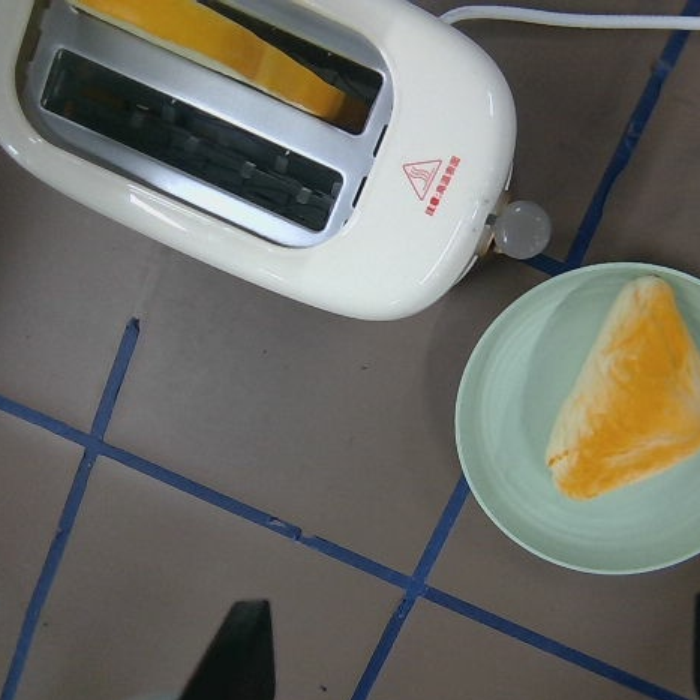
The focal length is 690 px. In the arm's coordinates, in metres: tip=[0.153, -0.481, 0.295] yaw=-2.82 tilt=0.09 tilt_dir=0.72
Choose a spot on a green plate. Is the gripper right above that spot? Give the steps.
Green plate: pixel (655, 523)
Where the gripper would land: (485, 394)
Error right in the picture: about 0.109 m
Error up in the picture: about -0.087 m
Picture right, in the arm's axes = (cos(yaw), sin(yaw)) = (cos(-2.82), sin(-2.82)) = (-0.949, -0.316)
Picture up, in the arm's axes = (-sin(yaw), cos(yaw)) = (0.316, -0.949)
Move = error right * picture right + error up * picture up = 0.109 * (-0.949, -0.316) + (-0.087) * (0.316, -0.949) = (-0.131, 0.048) m
Goal = tip + move = (0.153, -0.481) + (-0.131, 0.048) = (0.022, -0.433) m
Length of the move = sqrt((-0.131)^2 + 0.048^2) = 0.140 m
Lined up (within 0.02 m)? 0.140 >= 0.02, so no
